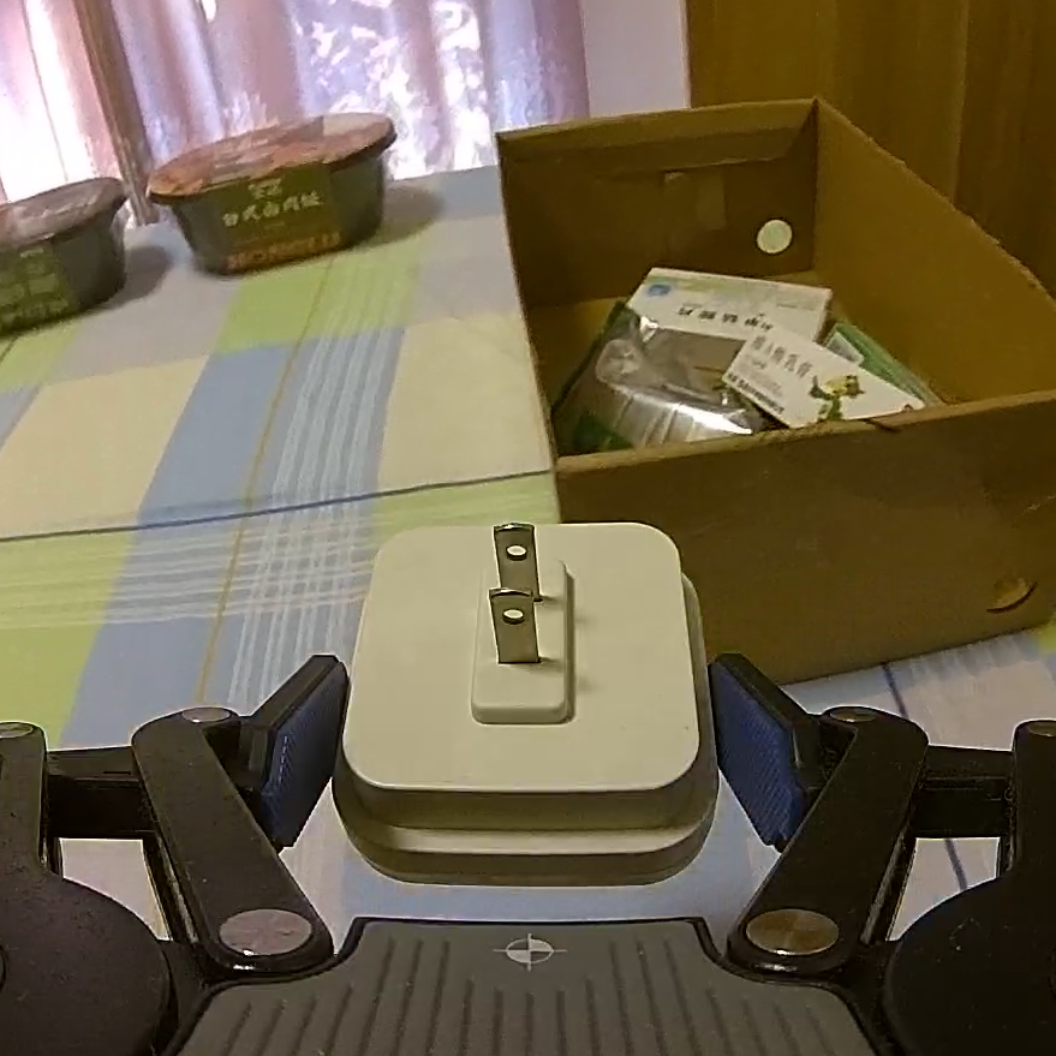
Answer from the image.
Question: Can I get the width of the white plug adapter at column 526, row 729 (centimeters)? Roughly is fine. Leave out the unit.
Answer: 5

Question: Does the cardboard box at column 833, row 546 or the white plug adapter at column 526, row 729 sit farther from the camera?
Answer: cardboard box

